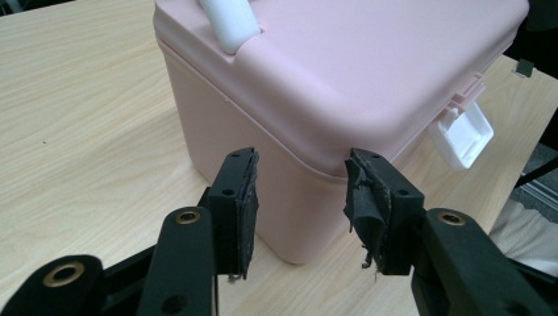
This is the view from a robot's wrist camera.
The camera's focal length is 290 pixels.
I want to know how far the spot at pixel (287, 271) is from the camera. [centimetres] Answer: 21.3 cm or so.
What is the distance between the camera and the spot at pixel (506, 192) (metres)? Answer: Depth: 0.279 m.
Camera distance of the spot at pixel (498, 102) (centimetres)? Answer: The spot at pixel (498, 102) sits about 37.3 cm away.
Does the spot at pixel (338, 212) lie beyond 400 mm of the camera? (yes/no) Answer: No
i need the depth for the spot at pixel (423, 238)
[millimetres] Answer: The camera is 70 mm from the spot at pixel (423, 238).
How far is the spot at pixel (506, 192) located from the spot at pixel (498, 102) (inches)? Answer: Approximately 6.2 in.
